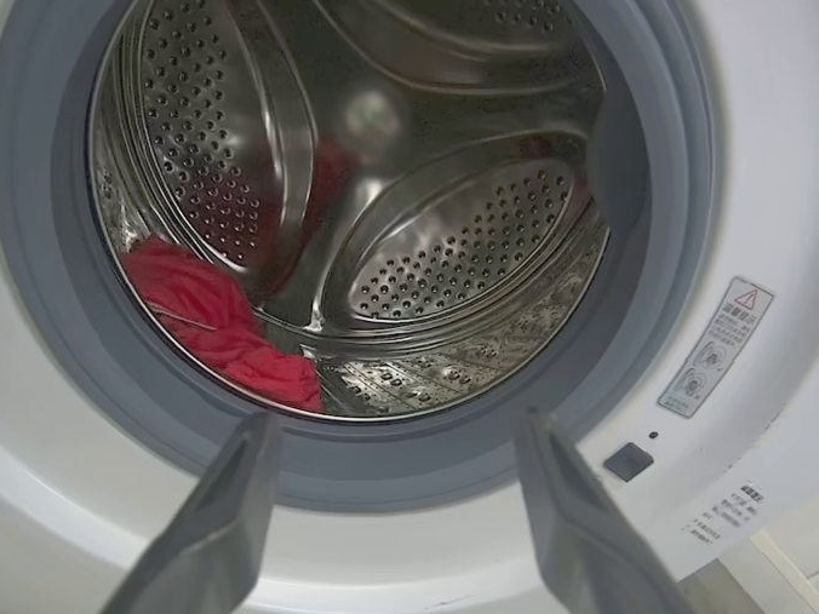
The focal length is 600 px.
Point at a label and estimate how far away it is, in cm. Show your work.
Position in the image: (749, 298)
Endpoints: (676, 413), (755, 285)
Size in pixels = √((755 - 676)² + (413 - 285)²) = 150 px
Real size ≈ 8.0 cm
Depth = focal length × real size / size in pixels = 600 × 8.0 / 150 = 32.0 cm
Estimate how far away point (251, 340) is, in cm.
47.5
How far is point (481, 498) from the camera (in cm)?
38.1
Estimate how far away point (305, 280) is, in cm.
73.6
